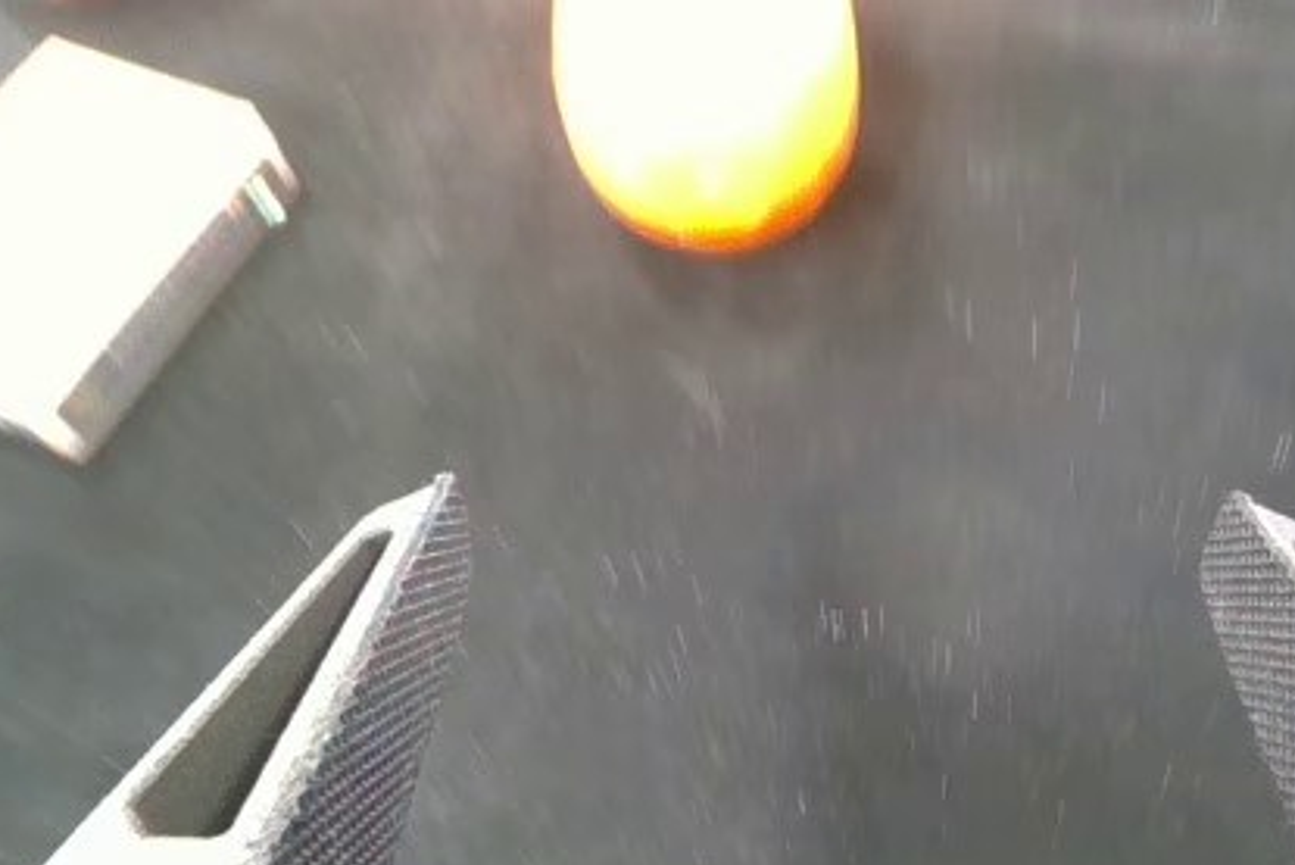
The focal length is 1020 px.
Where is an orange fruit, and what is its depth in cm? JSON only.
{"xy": [700, 82], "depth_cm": 21.2}
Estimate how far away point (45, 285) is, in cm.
23.1
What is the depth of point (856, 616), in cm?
21.4
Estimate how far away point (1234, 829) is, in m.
0.195
